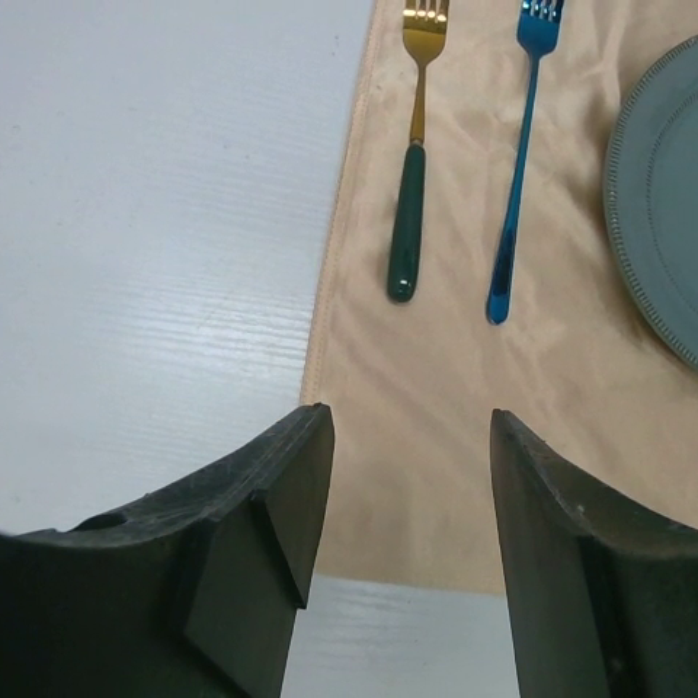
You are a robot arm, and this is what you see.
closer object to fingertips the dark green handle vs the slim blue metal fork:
The dark green handle.
